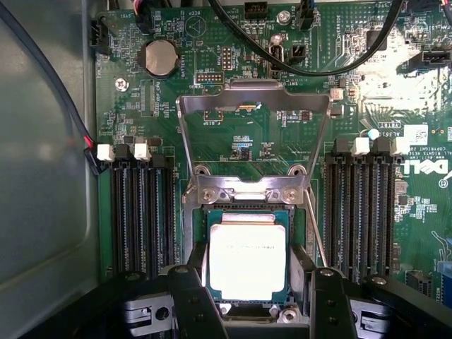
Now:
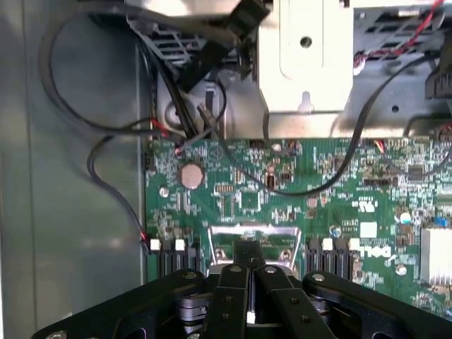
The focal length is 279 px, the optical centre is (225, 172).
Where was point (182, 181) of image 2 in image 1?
[147, 63]
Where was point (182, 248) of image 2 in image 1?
[145, 156]
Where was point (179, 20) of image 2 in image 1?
out of view
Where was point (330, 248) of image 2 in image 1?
[366, 151]
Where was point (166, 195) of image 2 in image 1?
[124, 88]
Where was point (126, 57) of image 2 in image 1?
out of view
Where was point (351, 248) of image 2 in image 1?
[396, 151]
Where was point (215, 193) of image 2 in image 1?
[195, 84]
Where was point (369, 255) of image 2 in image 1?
[417, 171]
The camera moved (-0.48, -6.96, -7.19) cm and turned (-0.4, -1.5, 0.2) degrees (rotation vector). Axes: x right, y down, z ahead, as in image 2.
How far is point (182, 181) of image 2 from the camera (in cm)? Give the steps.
In image 1: (147, 63)
Lens distortion: small
With the camera's turn undone = (147, 63) rotated by (0.4, 1.5, -0.2) degrees = (154, 62)
Shift in y = 62 - 181 = -119 px
Pixels from centre = 62 - 172 = -110 px
Depth = (focal length * move down - pixels from centre * move ahead) / shift = (279 * (-6.96) - (-110) * (-7.19)) / (-119) = (-1941.84 - 790.9) / (-119) = -2732.74 / (-119) = 23.0 cm
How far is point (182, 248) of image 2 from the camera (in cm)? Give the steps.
In image 1: (145, 156)
Lens distortion: small
With the camera's turn undone = (145, 156) rotated by (0.4, 1.5, -0.2) degrees = (153, 154)
Shift in y = 154 - 248 = -94 px
Pixels from centre = 154 - 172 = -18 px
Depth = (focal length * move down - pixels from centre * move ahead) / shift = (279 * (-6.96) - (-18) * (-7.19)) / (-94) = (-1941.84 - 129.42) / (-94) = -2071.26 / (-94) = 22.0 cm
